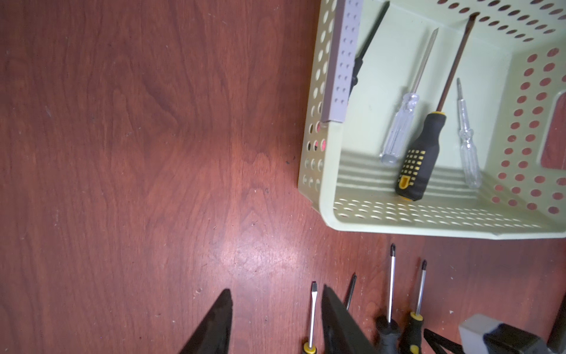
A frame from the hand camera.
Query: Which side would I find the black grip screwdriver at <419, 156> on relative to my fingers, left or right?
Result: right
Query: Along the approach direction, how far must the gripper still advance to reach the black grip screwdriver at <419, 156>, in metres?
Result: 0.144 metres
